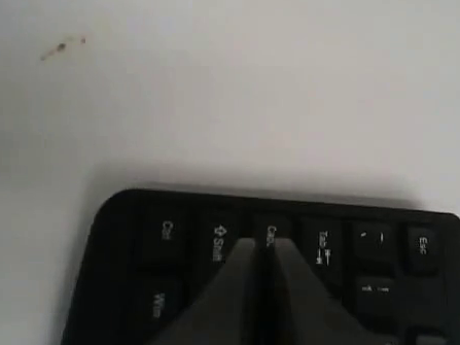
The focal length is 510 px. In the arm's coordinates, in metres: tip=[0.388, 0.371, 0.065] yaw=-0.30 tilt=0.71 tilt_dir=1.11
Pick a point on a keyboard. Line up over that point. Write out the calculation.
Keyboard: at (394, 264)
Where the gripper would land: (229, 316)
Gap right in the picture: about 0.058 m
Gap up in the picture: about 0.019 m
Picture right, in the arm's axes = (cos(yaw), sin(yaw)) = (cos(-0.30), sin(-0.30)) = (0.955, -0.296)
Picture up, in the arm's axes = (-sin(yaw), cos(yaw)) = (0.296, 0.955)
Move = gap right * picture right + gap up * picture up = 0.058 * (0.955, -0.296) + 0.019 * (0.296, 0.955) = (0.061, 0.001) m
Goal = tip + move = (0.388, 0.371) + (0.061, 0.001) = (0.449, 0.372) m
Length of the move = sqrt(0.061^2 + 0.001^2) = 0.061 m
Lined up before moving (within 0.02 m)? 0.061 >= 0.02, so no
